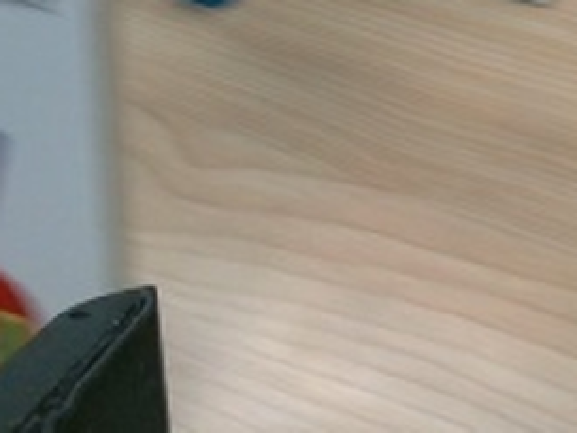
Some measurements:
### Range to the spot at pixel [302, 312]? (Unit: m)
That's 0.178 meters.

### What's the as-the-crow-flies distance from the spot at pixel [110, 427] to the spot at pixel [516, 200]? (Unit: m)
About 0.126 meters.

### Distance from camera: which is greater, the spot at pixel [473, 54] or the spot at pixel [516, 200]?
the spot at pixel [473, 54]

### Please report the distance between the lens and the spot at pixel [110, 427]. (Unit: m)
About 0.083 meters.

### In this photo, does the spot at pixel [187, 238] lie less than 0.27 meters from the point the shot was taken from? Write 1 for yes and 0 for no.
1

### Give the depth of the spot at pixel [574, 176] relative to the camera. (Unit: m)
The camera is 0.180 meters from the spot at pixel [574, 176].

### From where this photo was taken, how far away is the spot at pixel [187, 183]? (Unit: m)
Roughly 0.215 meters.

